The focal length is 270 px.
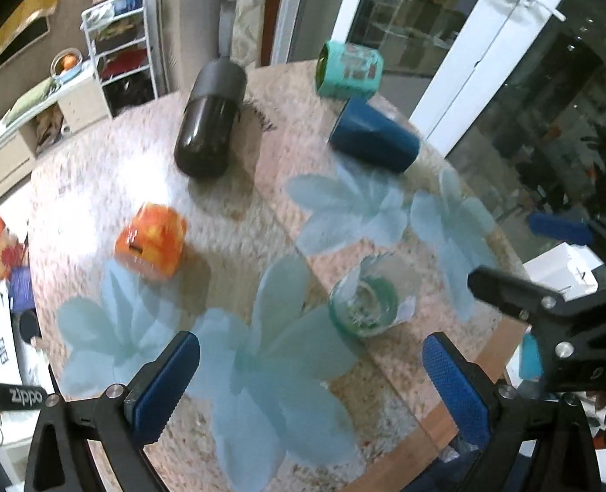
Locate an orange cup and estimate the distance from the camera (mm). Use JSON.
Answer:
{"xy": [151, 242], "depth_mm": 197}

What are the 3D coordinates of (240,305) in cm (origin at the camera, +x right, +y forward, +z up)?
(-6.1, 25.2, -5.7)

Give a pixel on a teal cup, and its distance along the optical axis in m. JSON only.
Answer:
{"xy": [348, 68], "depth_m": 0.349}

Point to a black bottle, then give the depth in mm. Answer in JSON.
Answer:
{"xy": [211, 121], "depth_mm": 262}

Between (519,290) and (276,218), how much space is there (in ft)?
0.818

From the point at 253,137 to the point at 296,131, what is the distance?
65 mm

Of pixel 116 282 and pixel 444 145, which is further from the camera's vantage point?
pixel 444 145

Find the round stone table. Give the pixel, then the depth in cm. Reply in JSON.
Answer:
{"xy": [102, 177], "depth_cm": 28.3}

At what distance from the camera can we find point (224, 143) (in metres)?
0.273

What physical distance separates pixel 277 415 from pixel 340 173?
0.969 feet

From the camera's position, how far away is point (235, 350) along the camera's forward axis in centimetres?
23.2

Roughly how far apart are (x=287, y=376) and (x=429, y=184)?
0.334 metres

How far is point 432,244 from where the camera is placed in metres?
0.325

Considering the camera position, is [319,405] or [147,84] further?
[147,84]

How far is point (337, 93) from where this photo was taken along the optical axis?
1.297ft

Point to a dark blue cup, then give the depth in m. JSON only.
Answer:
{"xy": [373, 134], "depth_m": 0.314}

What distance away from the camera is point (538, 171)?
3.436ft

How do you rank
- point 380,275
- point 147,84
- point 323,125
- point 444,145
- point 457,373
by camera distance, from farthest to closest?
point 147,84 → point 444,145 → point 323,125 → point 380,275 → point 457,373

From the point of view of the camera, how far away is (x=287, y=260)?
28.0 centimetres

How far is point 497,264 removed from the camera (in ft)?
1.101

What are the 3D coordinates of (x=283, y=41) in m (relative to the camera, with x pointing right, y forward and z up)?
(-0.128, 1.223, 1.191)

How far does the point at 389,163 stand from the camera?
346 millimetres
